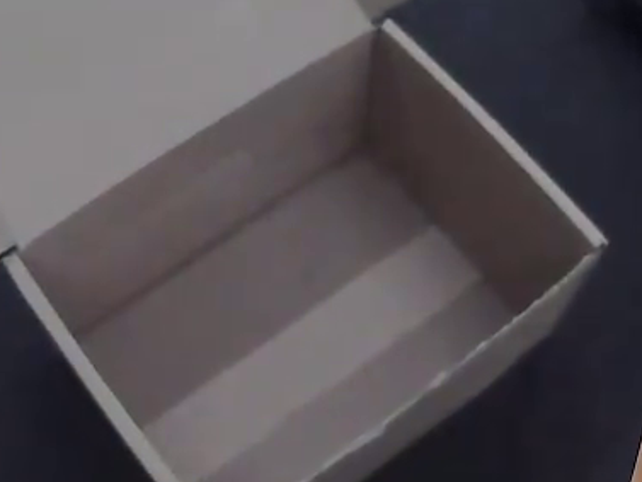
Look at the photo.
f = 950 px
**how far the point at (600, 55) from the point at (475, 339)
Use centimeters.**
18.4 cm

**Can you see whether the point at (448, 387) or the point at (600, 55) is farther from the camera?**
The point at (600, 55)

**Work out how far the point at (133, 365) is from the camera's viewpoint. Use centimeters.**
39.2 cm

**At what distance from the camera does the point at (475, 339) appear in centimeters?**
40.1 cm

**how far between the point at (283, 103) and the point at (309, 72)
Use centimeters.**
1.6 cm

